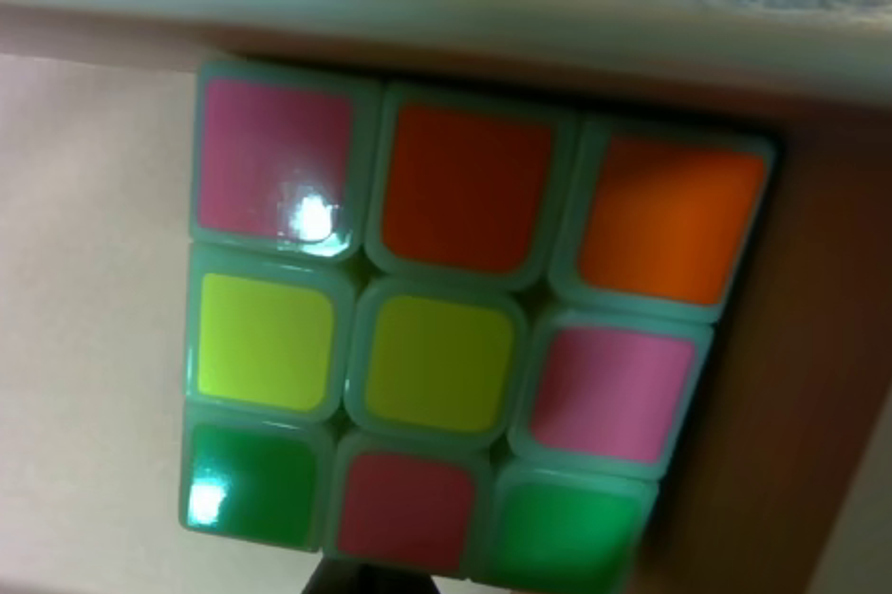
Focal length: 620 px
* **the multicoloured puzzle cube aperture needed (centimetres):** 5
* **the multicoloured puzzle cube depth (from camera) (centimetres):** 6
